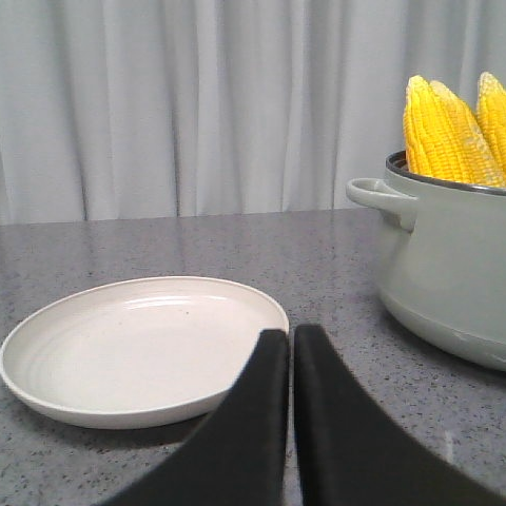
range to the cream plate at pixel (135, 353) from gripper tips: 0.288 meters
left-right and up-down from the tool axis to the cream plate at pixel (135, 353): left by 0.107 meters and down by 0.151 meters
